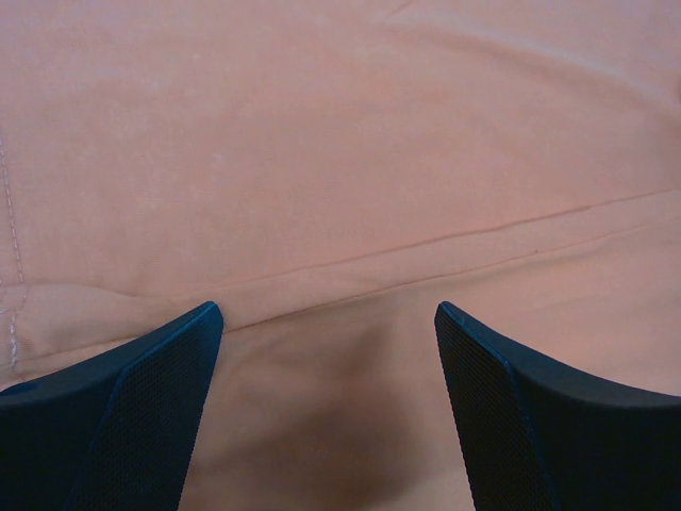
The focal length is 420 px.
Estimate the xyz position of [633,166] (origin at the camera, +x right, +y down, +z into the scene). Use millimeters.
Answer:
(170, -55, 241)

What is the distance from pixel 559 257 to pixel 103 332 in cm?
20.4

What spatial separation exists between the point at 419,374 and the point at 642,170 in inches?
7.41

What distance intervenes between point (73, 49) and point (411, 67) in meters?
0.148

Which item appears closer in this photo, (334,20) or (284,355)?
(284,355)

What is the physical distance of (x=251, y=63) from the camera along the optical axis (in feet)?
0.600

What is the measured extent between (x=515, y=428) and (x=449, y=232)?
121mm

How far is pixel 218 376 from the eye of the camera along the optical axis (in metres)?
0.151

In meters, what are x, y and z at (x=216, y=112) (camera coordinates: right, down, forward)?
(-0.053, -0.062, 0.173)

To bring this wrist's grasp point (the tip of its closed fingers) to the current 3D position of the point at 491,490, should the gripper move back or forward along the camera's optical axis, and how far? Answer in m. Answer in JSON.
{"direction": "back", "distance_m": 0.052}

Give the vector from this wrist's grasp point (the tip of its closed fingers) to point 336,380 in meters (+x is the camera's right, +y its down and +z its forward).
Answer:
(0.004, 0.028, 0.014)

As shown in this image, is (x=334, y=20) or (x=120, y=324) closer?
(x=120, y=324)

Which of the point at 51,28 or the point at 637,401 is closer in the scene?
the point at 637,401

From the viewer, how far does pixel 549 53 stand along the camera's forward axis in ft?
0.790

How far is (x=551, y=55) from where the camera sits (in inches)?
9.48

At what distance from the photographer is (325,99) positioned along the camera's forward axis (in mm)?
190

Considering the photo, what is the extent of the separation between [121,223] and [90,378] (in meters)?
0.086

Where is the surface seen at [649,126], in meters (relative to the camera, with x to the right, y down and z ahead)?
(0.189, -0.083, 0.254)

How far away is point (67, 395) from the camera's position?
0.231 ft

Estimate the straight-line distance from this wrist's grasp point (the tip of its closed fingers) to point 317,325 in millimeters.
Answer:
18

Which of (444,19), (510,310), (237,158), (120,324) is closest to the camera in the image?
(120,324)

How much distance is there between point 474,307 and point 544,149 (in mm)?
100

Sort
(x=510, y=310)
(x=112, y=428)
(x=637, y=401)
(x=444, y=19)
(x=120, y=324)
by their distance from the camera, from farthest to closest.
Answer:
(x=444, y=19) > (x=510, y=310) > (x=120, y=324) > (x=112, y=428) > (x=637, y=401)

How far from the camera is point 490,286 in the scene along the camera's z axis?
192 millimetres

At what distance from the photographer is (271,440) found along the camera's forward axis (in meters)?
0.151

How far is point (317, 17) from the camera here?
7.83 inches

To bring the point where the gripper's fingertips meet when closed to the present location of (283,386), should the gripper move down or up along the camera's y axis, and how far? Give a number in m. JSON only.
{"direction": "down", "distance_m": 0.029}
